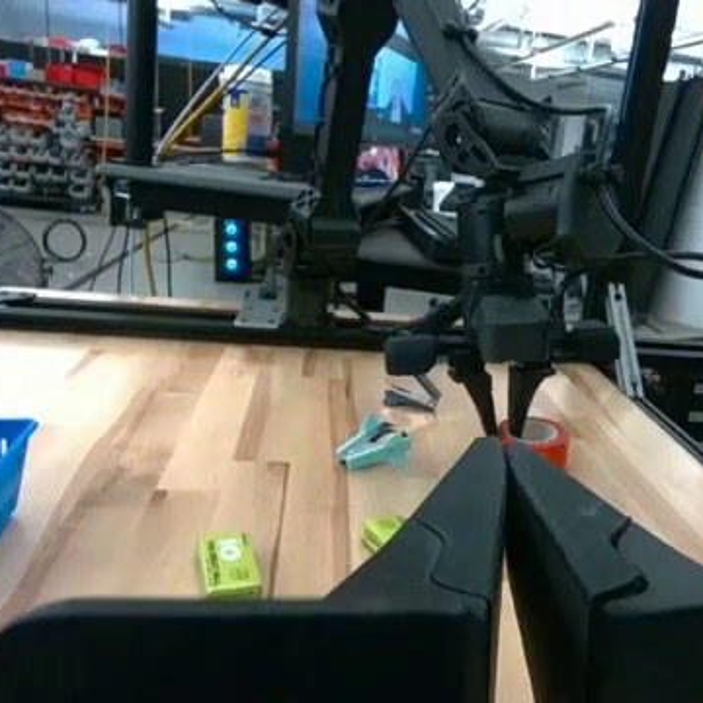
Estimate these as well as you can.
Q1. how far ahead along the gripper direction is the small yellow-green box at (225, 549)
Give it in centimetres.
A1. 20.7 cm

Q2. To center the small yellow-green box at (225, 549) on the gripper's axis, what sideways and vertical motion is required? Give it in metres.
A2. 0.137 m to the left and 0.173 m down

